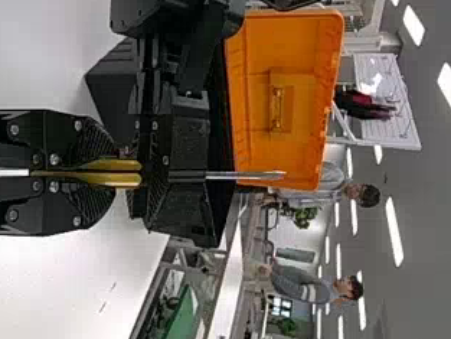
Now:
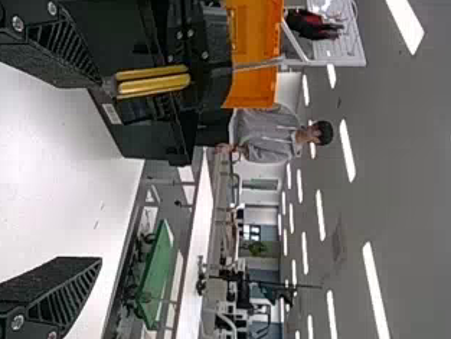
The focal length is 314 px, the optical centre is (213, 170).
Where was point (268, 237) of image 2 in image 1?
[300, 314]
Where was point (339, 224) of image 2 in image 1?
[382, 312]
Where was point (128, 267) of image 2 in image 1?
[146, 333]
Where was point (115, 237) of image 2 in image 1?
[124, 319]
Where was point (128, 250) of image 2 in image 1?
[148, 313]
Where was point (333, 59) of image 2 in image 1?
[384, 141]
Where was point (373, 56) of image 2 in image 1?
[426, 139]
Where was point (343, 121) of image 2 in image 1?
[390, 199]
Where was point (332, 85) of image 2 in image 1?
[377, 161]
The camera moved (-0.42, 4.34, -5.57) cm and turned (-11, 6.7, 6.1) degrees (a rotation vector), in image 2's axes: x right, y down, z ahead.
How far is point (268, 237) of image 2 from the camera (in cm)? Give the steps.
Same point in image 1: (300, 314)
Lens distortion: small
Corrected for the turn = (300, 314) rotated by (11, -6.7, -6.1) degrees = (268, 236)
Parallax in y = 236 - 237 = -1 px, too small to triangulate
Estimated depth ≈ 1154.9 cm
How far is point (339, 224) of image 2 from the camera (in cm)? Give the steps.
Same point in image 1: (382, 312)
Lens distortion: small
Corrected for the turn = (382, 312) rotated by (11, -6.7, -6.1) degrees = (339, 225)
Parallax in y = 225 - 224 = 1 px, too small to triangulate
Estimated depth ≈ 595.0 cm
